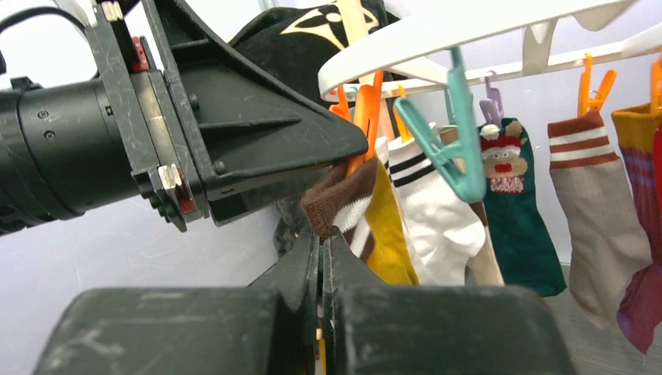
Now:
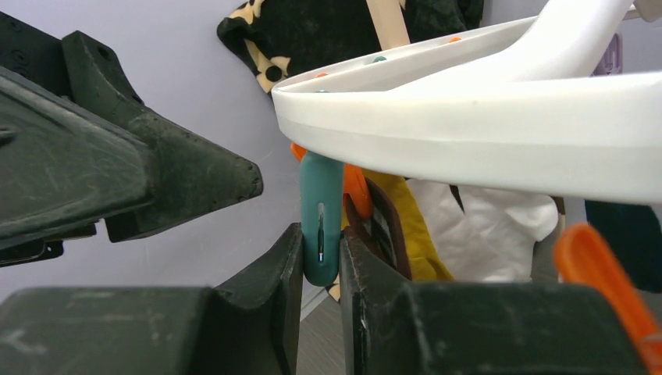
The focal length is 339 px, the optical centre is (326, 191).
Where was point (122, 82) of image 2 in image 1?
moved
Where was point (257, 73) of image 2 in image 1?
hidden
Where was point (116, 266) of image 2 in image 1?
[41, 322]
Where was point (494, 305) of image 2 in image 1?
on the gripper
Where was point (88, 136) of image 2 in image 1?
moved
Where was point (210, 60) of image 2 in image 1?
hidden
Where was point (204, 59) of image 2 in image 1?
hidden
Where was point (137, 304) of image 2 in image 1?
on the gripper
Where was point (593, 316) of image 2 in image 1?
on the gripper
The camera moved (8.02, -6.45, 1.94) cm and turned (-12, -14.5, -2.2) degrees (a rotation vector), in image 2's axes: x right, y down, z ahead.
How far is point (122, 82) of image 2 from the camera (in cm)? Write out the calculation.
Same point in image 1: it moved, so can't triangulate
Depth ~ 15.0 cm
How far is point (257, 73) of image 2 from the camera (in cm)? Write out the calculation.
Same point in image 1: hidden, so can't triangulate
Depth ~ 61.1 cm
